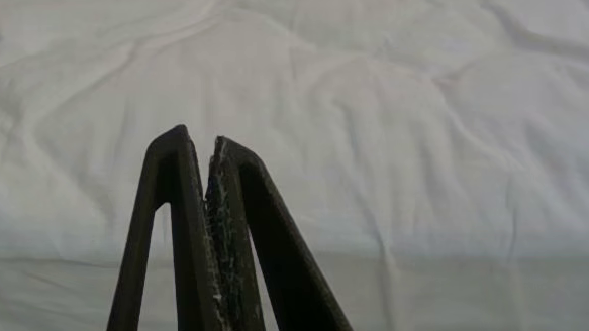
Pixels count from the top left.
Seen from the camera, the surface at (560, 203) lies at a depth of 41 cm.
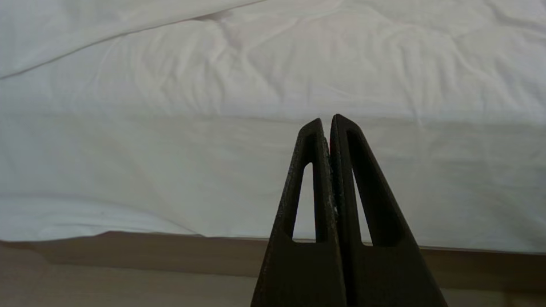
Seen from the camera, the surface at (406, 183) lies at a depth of 46 cm.
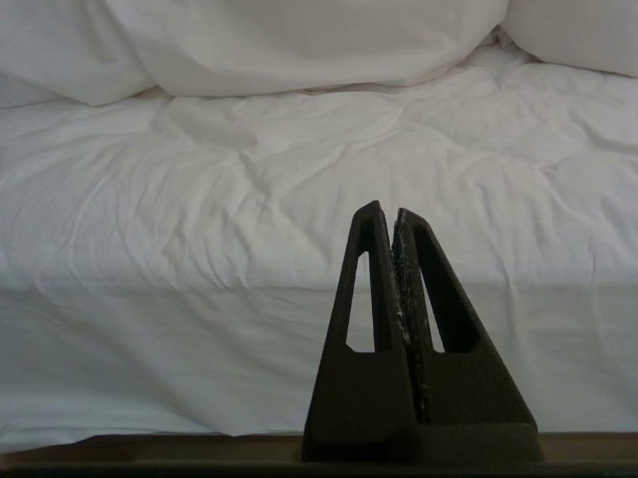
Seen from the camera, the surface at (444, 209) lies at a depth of 38 cm.
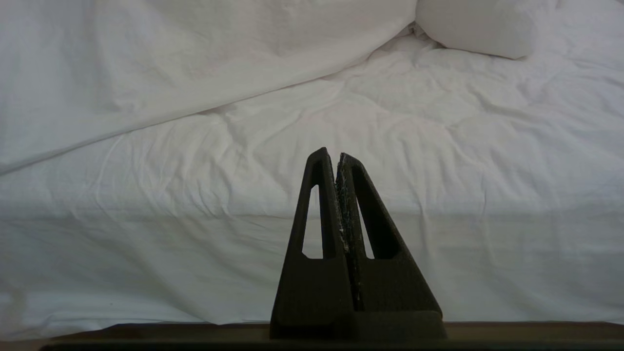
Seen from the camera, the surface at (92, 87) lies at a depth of 42 cm.
